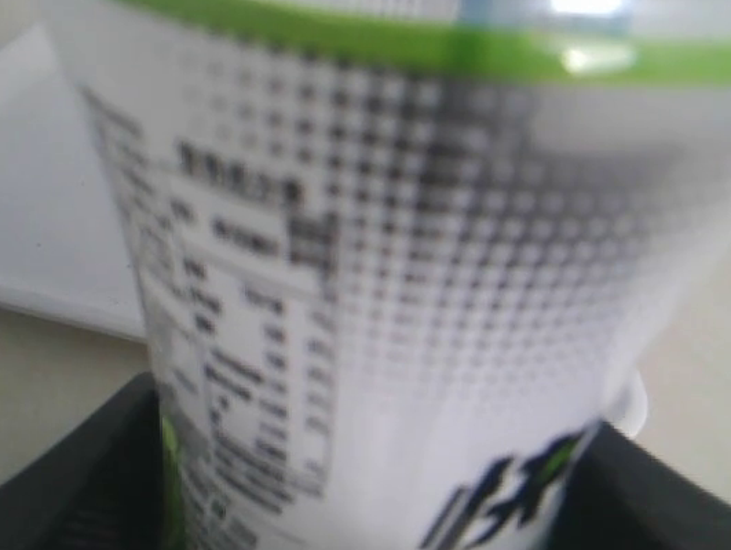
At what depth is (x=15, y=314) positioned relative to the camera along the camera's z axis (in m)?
0.20

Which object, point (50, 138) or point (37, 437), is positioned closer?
point (37, 437)

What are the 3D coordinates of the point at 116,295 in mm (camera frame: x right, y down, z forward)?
(-79, 6, 212)

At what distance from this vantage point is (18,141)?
25.5cm

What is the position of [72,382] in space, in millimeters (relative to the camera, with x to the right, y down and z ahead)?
(-81, 30, 188)

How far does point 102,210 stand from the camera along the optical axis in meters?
0.24

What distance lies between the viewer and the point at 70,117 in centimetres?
27.3

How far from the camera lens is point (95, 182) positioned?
0.25 metres

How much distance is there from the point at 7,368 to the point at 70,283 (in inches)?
1.38

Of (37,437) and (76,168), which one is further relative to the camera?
(76,168)

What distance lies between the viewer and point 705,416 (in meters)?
0.25

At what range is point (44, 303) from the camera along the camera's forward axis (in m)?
0.20

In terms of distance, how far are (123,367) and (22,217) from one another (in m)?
0.07

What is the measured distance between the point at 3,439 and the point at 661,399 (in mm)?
208

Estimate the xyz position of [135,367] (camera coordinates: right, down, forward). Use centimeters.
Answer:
(-6.7, 2.7, 19.6)

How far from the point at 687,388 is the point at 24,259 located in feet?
0.76

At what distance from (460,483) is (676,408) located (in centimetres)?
19.9

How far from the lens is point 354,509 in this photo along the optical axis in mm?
72

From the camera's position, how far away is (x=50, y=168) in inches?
9.75
